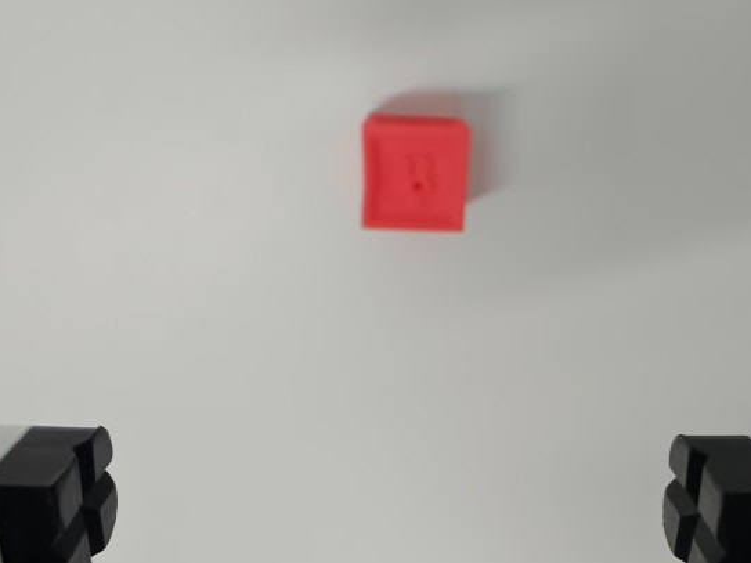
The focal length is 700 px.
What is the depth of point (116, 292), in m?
0.430
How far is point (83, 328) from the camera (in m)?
0.437
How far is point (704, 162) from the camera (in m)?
0.400
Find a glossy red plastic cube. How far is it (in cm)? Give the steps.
Location: (414, 155)
Opposite edges: (363, 171), (466, 175)
Size in the image = sqrt((466 - 363)^2 + (175 - 171)^2) = 103 px
Real size: about 5.2 cm
Distance = focal length * real size / size in the image = 700 * 5.2 / 103 = 35.3 cm
